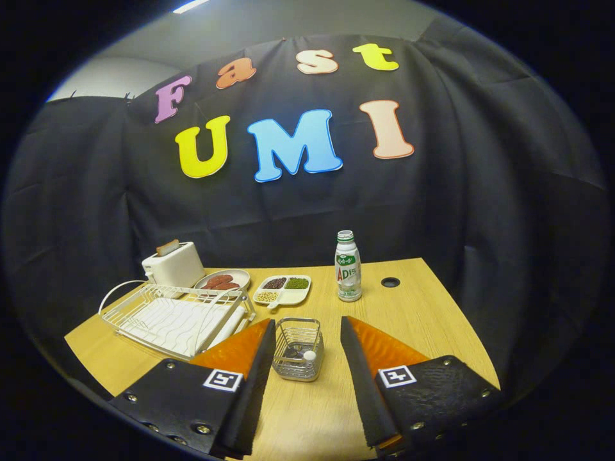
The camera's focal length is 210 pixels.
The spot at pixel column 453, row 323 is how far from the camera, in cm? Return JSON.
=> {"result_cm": 31.6}
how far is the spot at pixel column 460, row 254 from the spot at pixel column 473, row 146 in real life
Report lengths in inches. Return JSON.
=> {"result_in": 20.0}
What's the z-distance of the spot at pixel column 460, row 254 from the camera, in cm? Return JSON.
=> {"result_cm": 70.7}
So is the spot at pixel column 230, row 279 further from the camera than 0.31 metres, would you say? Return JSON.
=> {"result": true}
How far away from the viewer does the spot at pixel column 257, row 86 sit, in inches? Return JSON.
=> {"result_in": 27.6}
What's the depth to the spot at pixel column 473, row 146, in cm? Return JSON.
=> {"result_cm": 53.9}
